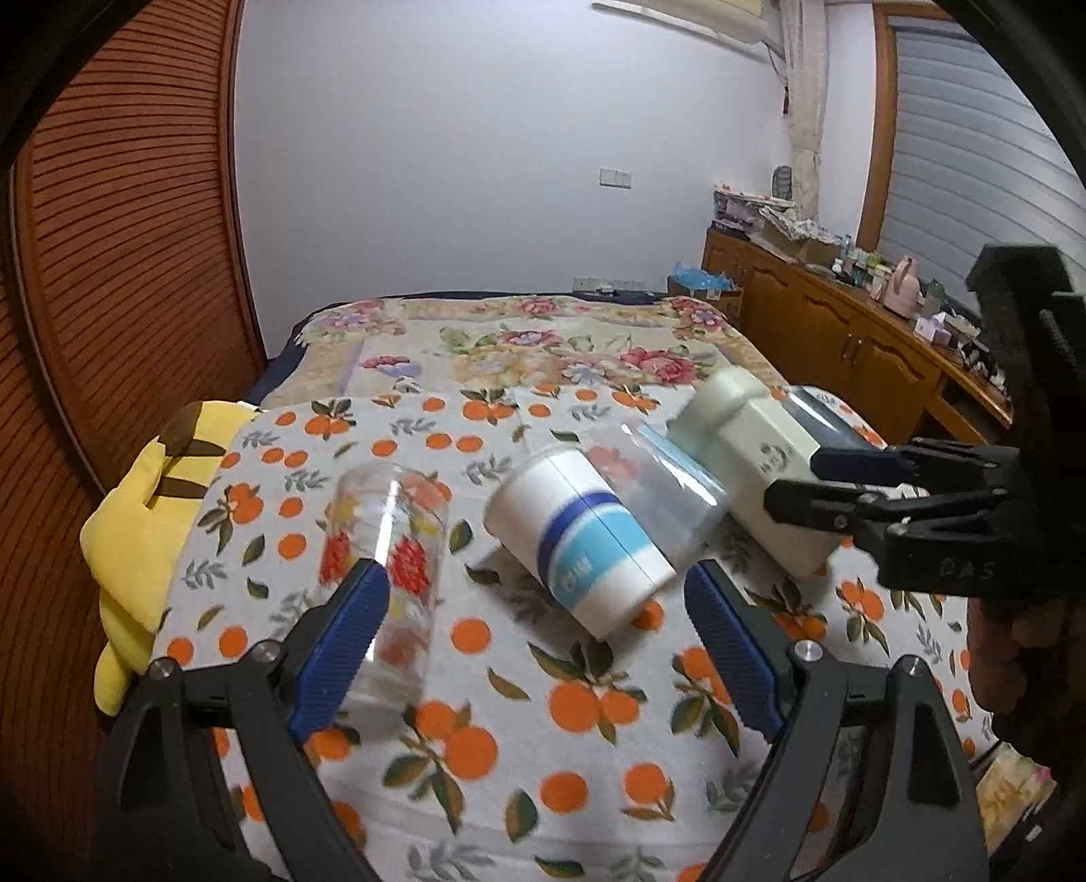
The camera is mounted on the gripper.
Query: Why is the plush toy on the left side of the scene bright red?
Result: It is yellow, not red.
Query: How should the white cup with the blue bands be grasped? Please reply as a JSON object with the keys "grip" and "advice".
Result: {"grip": "gentle", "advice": "Close the jaws lightly around the sides so that the cup is not crushed."}
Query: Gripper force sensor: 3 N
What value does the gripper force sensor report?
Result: The gripper force sensor reports 3 N.
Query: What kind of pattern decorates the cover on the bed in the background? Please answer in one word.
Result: Floral
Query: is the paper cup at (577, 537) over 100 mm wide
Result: No
